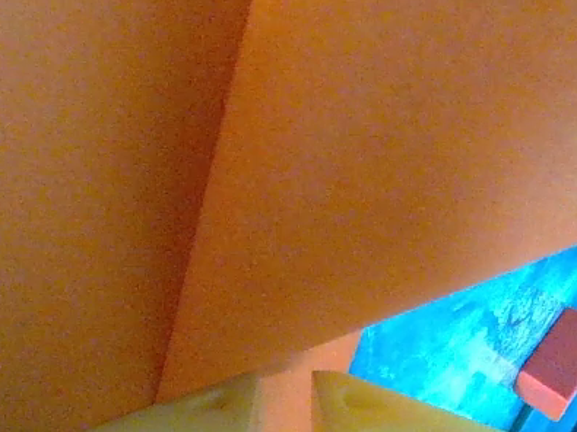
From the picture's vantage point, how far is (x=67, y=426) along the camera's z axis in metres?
0.067

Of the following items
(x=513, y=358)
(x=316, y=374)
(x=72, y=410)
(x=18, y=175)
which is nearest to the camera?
(x=18, y=175)

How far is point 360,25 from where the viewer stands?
57 mm

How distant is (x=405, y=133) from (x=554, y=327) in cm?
34.2

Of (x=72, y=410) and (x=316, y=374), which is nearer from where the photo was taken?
(x=72, y=410)

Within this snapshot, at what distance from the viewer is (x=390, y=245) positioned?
0.235ft

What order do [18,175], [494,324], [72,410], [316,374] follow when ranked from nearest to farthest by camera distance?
1. [18,175]
2. [72,410]
3. [316,374]
4. [494,324]

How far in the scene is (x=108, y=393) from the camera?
7.0 centimetres

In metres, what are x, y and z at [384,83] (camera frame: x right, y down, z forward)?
(0.010, -0.014, 0.060)

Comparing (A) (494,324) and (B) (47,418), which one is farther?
(A) (494,324)

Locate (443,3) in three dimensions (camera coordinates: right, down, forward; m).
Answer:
(0.015, -0.021, 0.056)

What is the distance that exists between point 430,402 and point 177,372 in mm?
153

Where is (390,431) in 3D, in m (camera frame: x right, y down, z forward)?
(0.012, 0.026, 0.071)

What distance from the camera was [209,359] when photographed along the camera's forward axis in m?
0.078

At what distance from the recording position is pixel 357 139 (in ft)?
0.207

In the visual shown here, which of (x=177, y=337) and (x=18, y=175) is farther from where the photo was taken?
(x=177, y=337)

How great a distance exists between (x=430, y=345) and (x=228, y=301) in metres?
0.114

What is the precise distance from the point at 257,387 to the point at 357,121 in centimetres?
4.3

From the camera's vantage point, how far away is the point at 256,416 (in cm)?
8.1

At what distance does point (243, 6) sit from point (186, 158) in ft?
0.055

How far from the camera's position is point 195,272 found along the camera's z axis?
2.82 inches

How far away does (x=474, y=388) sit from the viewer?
26.5 centimetres

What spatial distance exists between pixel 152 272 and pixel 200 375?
21 mm
